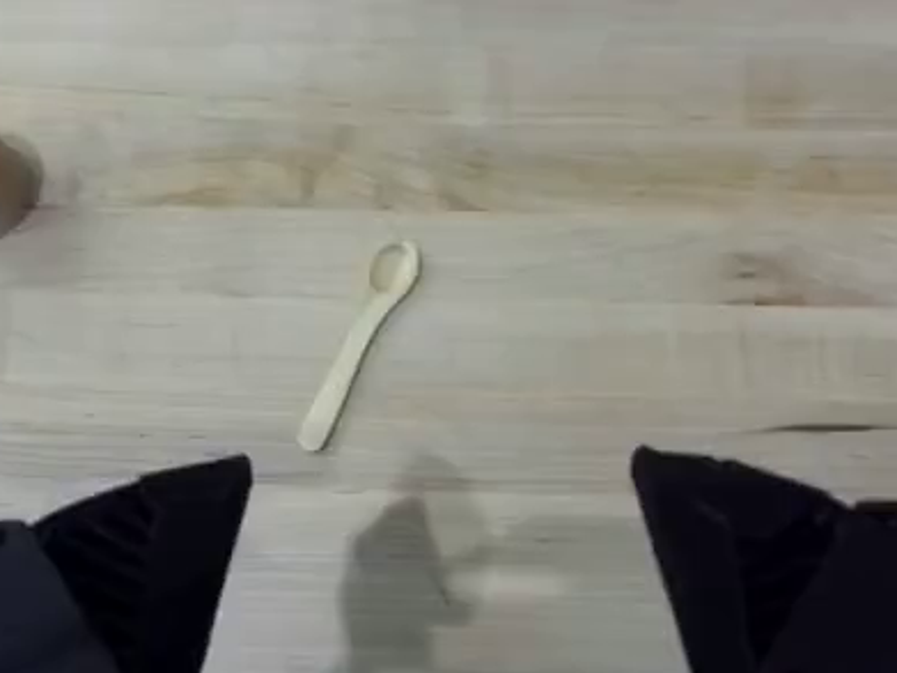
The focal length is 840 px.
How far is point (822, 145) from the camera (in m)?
0.409
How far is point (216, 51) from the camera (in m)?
0.433
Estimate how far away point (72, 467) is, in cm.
39.3
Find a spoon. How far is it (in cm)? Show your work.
Position in the image: (359, 345)
Edge pixels: (305, 450), (409, 241)
Apparent size = sqrt((409 - 305)^2 + (450 - 241)^2) = 233 px
Actual size ≈ 11.2 cm
Distance from the camera = focal length * actual size / apparent size = 840 * 11.2 / 233 = 40.4 cm
